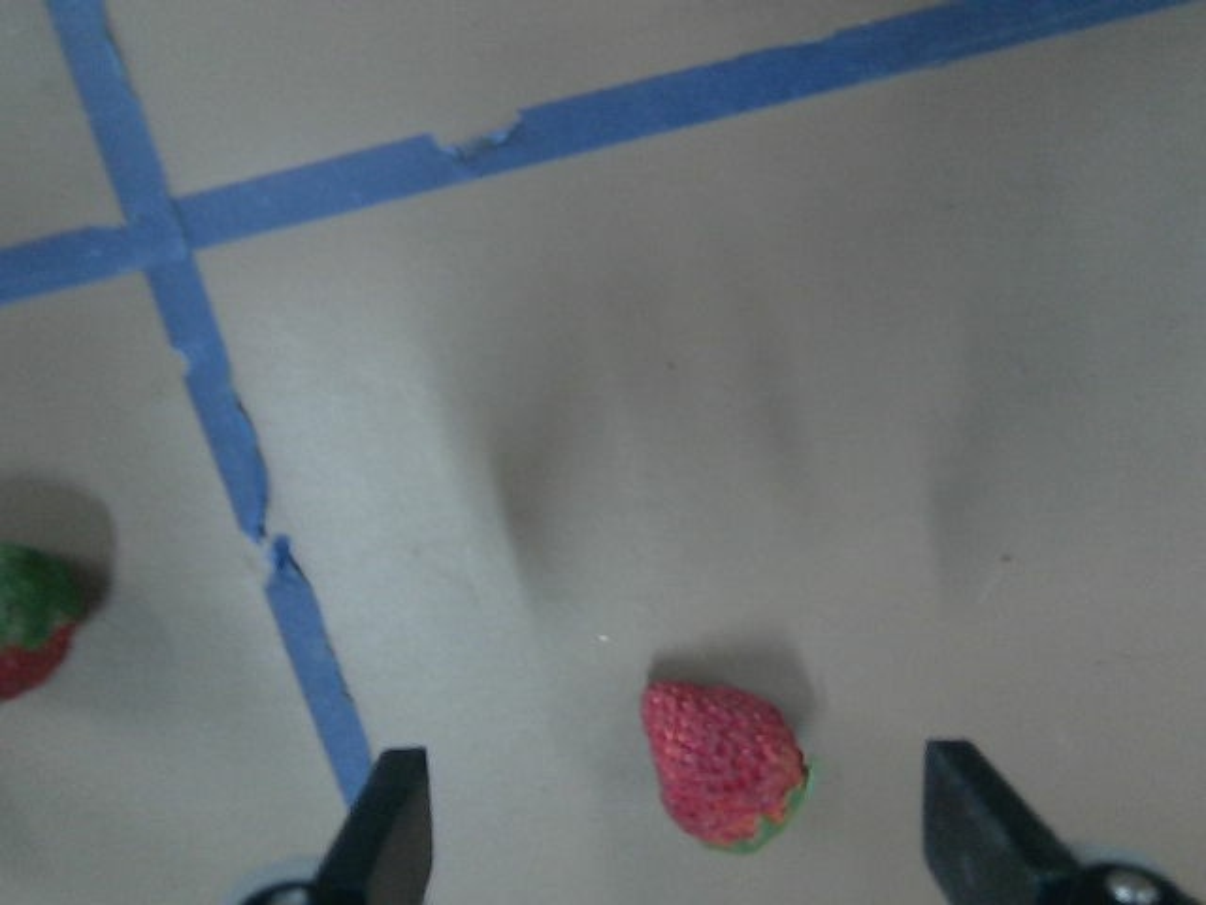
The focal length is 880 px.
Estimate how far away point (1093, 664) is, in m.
0.20
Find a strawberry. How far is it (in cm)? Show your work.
Pixel: (730, 764)
Opposite edges: (725, 687), (725, 847)
Apparent size = 847 - 687 = 160 px
Actual size ≈ 3.2 cm
Distance = focal length × actual size / apparent size = 880 × 3.2 / 160 = 17.6 cm
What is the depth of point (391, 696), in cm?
19.1
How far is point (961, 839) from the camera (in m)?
0.13
